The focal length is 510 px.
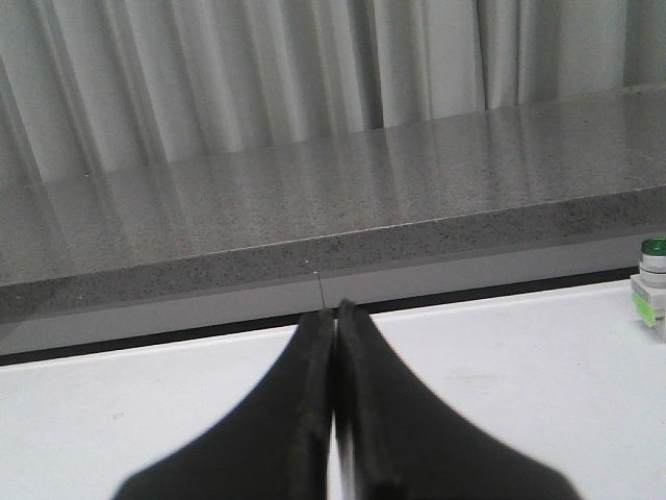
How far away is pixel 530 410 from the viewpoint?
375mm

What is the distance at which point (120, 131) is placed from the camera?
1139 mm

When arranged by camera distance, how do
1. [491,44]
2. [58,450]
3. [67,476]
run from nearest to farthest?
[67,476] → [58,450] → [491,44]

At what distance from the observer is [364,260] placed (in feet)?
1.717

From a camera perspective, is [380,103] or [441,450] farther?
[380,103]

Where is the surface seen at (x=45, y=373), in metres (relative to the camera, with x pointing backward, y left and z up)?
(-0.550, 0.308, -0.156)

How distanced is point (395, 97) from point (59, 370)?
32.21 inches

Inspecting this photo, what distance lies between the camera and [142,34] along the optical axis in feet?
3.435

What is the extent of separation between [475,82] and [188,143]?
63.4 centimetres

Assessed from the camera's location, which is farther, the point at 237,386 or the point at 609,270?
the point at 609,270

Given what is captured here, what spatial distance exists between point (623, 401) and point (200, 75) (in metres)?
0.991

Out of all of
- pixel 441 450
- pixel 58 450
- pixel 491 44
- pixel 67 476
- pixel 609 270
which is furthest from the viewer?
pixel 491 44

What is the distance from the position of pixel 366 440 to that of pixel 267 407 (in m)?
0.016

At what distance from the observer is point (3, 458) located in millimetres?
426

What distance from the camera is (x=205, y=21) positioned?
1033 millimetres

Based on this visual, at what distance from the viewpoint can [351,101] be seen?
1104mm

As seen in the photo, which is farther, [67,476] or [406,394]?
[67,476]

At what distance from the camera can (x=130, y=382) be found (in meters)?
0.504

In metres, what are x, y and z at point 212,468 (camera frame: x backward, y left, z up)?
(-0.062, 0.015, -0.029)

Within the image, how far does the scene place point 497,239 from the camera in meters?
0.509

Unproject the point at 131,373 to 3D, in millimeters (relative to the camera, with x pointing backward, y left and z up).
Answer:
(-518, 204, -148)
